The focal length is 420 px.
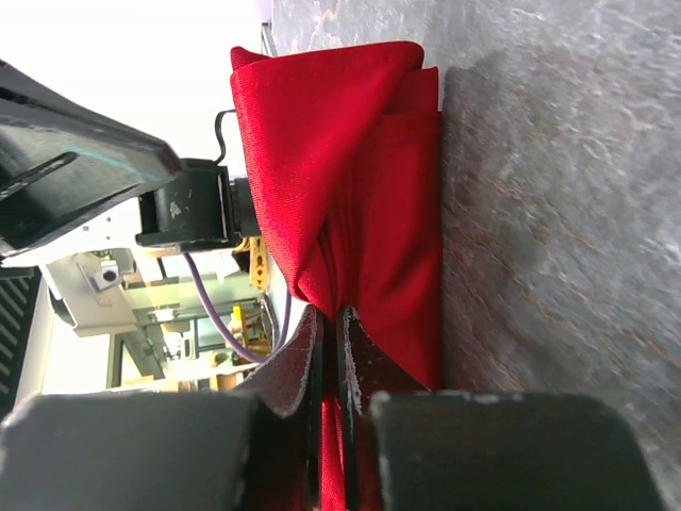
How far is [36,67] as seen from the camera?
1.842 ft

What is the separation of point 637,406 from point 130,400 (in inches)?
1.66

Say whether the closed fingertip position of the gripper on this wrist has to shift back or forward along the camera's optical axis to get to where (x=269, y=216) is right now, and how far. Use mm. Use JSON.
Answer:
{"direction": "back", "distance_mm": 19}

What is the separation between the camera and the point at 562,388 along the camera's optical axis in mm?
116

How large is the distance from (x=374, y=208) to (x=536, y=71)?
6.5 cm

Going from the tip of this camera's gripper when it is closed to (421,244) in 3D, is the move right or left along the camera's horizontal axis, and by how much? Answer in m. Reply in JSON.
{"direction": "right", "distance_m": 0.034}

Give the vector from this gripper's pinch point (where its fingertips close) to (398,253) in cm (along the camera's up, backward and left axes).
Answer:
(2.2, -0.6, -2.4)

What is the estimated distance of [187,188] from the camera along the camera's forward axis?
1.231ft

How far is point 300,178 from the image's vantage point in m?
0.13

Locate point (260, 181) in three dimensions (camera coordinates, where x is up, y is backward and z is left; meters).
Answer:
(0.023, -0.129, 0.024)

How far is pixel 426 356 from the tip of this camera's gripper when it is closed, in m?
0.05

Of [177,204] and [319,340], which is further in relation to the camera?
[177,204]

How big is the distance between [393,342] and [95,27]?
24.08 inches

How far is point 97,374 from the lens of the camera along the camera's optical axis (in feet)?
13.07

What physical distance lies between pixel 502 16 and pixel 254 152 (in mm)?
84

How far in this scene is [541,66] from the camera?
0.11 m

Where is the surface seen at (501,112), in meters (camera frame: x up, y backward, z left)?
(0.044, -0.128, -0.050)

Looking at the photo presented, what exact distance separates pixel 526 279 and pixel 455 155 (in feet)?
0.18

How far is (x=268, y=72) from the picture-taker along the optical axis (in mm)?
127

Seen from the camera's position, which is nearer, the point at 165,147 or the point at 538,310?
the point at 538,310

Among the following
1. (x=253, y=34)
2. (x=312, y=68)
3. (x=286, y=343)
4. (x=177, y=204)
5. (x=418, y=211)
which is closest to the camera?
(x=286, y=343)

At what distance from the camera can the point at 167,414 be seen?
34 mm

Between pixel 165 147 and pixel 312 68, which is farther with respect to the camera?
pixel 165 147

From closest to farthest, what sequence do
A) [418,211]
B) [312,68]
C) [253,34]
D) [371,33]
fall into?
[312,68] → [418,211] → [371,33] → [253,34]

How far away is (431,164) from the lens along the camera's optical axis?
0.519 ft

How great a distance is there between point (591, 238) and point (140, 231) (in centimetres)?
37.4

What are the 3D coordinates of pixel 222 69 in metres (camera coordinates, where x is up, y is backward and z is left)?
(0.286, -0.634, 0.177)
